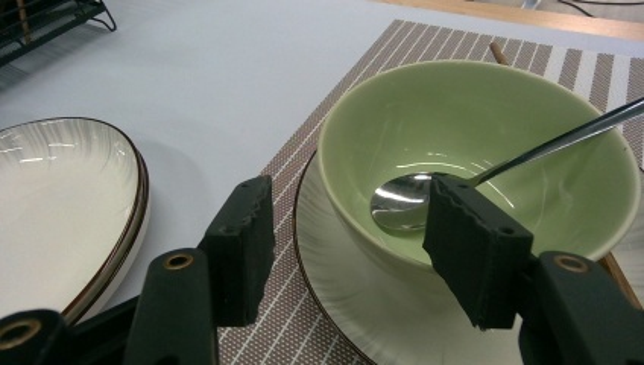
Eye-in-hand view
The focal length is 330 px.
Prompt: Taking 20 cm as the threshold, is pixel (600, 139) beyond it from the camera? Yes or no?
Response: No

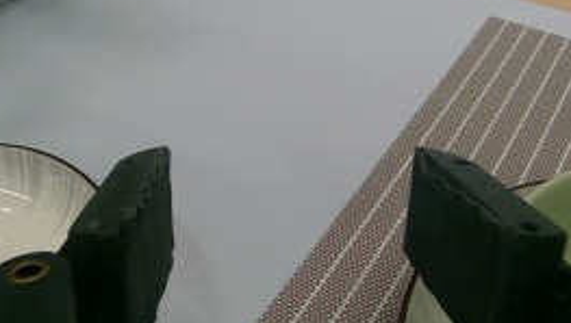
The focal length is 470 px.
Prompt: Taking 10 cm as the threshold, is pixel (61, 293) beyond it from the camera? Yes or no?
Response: No

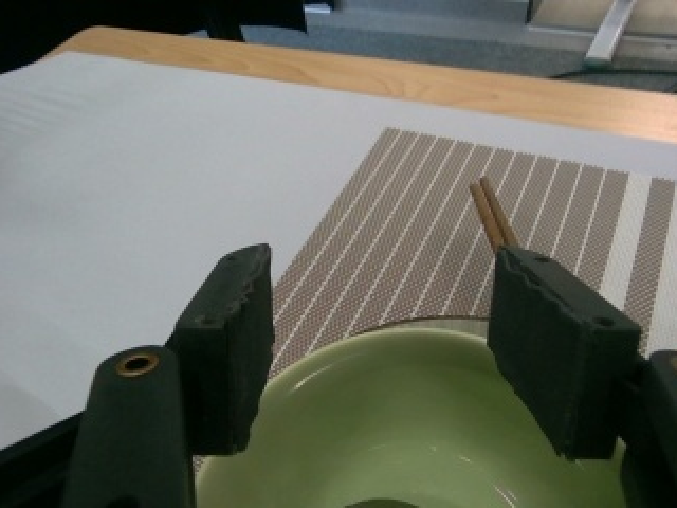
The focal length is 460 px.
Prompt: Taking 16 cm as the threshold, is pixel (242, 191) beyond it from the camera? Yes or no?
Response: Yes

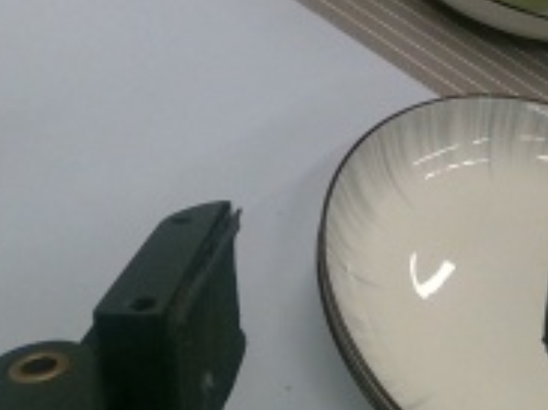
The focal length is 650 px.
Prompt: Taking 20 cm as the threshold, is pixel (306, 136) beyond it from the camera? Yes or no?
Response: Yes

